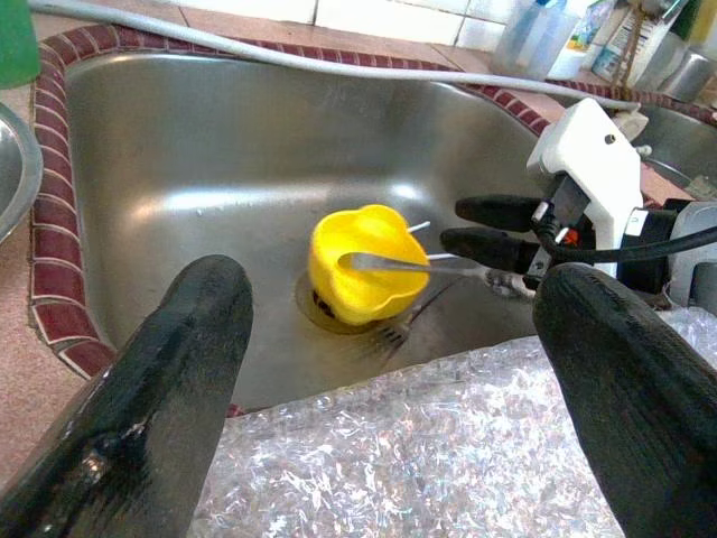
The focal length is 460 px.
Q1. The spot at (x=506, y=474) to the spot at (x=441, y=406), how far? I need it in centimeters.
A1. My estimate is 2.6 cm.

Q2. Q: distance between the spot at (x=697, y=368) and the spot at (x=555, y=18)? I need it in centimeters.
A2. ~50.9 cm

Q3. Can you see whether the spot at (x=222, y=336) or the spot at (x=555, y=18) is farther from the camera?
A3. Probably the spot at (x=555, y=18).

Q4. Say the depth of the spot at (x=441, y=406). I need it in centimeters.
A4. Roughly 13.9 cm.

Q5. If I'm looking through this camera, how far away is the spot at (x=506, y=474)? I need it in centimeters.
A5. Roughly 13.0 cm.

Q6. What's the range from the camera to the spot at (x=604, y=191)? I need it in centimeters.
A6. Approximately 21.8 cm.

